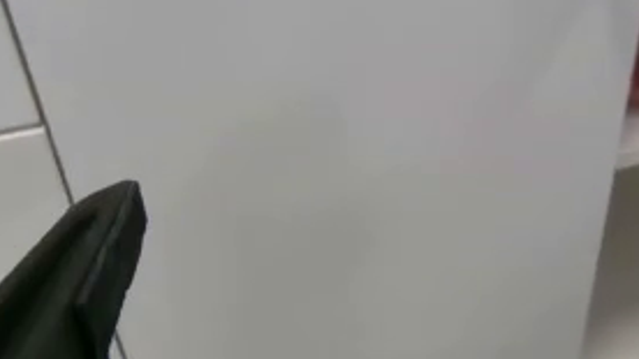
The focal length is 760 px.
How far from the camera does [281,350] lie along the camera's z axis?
545 mm

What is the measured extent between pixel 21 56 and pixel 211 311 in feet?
0.654

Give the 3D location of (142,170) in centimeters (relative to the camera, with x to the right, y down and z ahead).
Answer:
(-9.9, -0.4, 44.9)

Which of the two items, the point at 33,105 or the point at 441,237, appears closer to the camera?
the point at 33,105

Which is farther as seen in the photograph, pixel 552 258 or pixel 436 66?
pixel 552 258

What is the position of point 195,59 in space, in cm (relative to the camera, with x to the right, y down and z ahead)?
(-6.4, -6.3, 42.5)

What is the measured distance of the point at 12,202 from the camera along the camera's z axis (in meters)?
0.437

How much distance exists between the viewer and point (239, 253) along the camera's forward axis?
1.621 ft

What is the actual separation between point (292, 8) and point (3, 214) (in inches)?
7.74

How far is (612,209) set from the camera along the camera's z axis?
92.6cm

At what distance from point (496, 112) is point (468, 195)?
63mm

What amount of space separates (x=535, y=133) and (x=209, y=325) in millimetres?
257

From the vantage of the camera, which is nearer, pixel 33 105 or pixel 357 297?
pixel 33 105

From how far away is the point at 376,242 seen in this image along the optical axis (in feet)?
1.709

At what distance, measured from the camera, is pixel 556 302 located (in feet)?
1.989

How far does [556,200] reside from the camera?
550 millimetres

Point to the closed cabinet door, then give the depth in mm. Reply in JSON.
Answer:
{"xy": [316, 167], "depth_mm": 479}

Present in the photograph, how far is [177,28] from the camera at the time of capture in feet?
1.362
